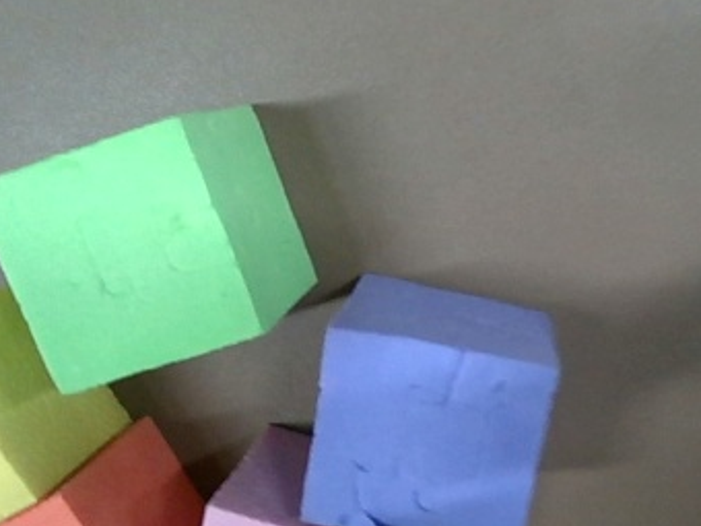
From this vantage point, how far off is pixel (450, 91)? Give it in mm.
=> About 248 millimeters
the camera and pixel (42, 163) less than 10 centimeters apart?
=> No
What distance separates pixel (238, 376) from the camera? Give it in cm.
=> About 28.3 centimeters
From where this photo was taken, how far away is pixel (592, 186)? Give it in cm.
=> About 24.5 centimeters
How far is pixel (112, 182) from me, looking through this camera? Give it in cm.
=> About 21.3 centimeters
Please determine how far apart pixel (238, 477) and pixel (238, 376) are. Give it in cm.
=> About 4.5 centimeters
